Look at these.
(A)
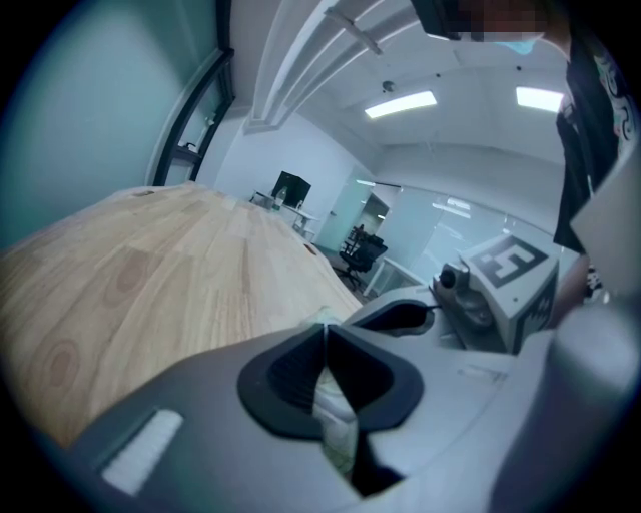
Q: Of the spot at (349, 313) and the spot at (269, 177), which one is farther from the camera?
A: The spot at (269, 177)
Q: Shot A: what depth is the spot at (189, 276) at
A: 19 centimetres
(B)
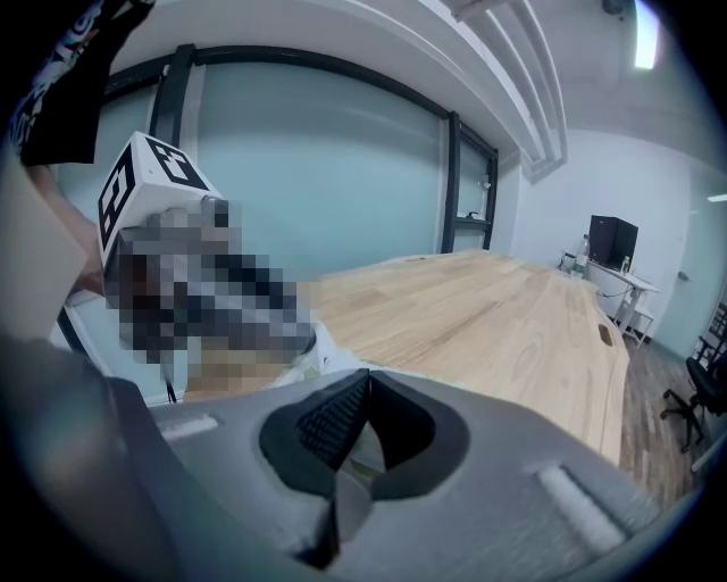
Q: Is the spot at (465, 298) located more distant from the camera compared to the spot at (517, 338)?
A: Yes
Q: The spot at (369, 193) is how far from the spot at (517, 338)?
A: 97 centimetres
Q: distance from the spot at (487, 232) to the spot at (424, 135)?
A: 141 centimetres
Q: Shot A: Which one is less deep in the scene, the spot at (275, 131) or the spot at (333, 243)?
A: The spot at (275, 131)
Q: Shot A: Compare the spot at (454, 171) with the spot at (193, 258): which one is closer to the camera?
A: The spot at (193, 258)
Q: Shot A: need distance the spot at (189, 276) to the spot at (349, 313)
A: 32 centimetres
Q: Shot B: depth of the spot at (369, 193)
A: 93 centimetres
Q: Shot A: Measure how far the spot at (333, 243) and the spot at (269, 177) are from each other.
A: 239 centimetres
